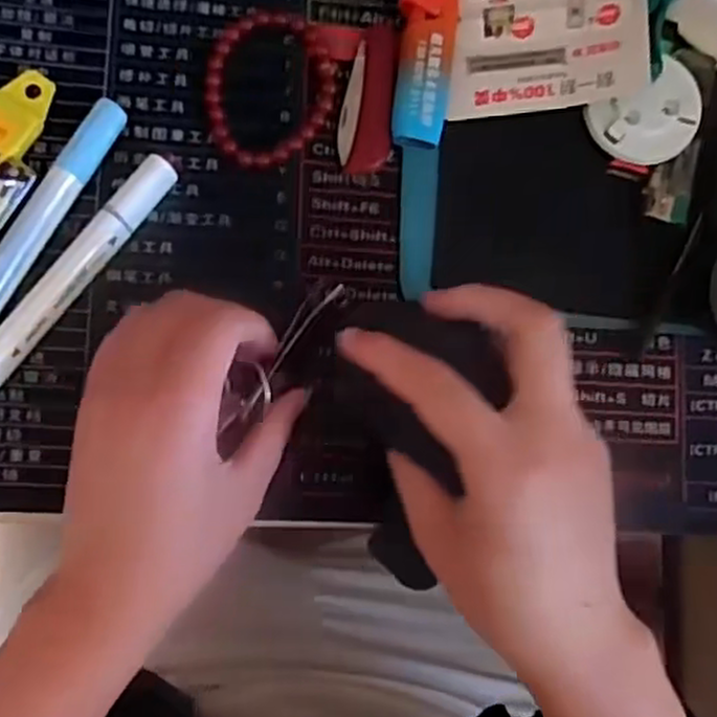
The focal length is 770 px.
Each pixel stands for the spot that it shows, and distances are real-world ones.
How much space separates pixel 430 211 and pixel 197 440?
159mm

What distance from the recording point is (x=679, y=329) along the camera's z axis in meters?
0.377

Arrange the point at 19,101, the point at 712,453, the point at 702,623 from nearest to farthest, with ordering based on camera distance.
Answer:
the point at 19,101, the point at 712,453, the point at 702,623

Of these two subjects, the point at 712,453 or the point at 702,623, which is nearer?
the point at 712,453

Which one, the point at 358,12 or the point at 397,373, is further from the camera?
the point at 358,12

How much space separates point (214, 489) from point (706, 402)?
24.2cm

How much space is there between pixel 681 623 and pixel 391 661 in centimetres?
18.8

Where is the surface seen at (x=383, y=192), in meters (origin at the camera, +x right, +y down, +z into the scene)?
(0.011, -0.075, 0.364)

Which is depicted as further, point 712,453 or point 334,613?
point 334,613

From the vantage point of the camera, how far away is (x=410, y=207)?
14.33 inches

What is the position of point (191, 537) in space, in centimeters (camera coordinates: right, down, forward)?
(-6.2, 6.7, 27.9)

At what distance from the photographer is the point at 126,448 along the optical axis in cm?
26.8

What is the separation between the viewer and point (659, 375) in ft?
1.230

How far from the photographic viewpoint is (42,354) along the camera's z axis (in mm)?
326

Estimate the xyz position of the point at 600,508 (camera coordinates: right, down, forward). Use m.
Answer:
(0.091, 0.057, 0.292)

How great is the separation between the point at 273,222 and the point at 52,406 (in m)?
0.126

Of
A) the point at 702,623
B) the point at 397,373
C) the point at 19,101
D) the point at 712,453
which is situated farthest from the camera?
the point at 702,623

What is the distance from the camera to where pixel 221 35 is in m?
0.362

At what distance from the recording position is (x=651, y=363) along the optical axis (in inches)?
14.76

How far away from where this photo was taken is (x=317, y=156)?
1.185 feet

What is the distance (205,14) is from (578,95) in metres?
0.173

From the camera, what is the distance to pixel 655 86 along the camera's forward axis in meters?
0.378

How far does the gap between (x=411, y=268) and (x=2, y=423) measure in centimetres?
19.1
